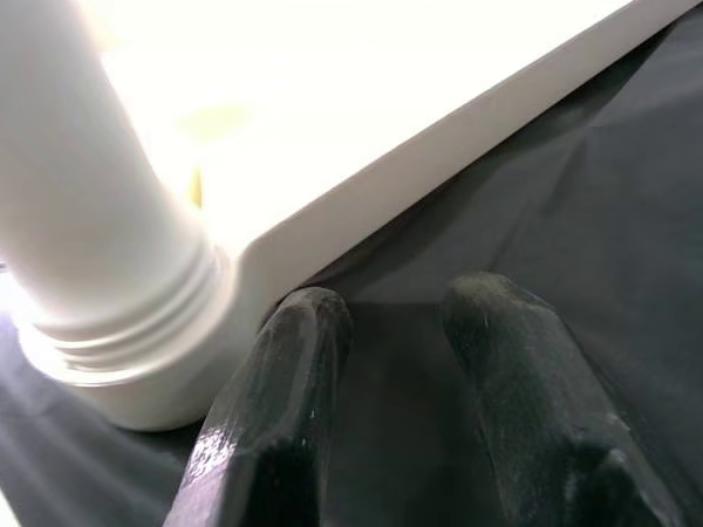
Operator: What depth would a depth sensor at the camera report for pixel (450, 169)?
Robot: 13.5 centimetres.
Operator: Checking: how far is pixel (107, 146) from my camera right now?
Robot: 6.6 centimetres.
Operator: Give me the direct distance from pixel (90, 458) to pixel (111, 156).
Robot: 6.6 centimetres.
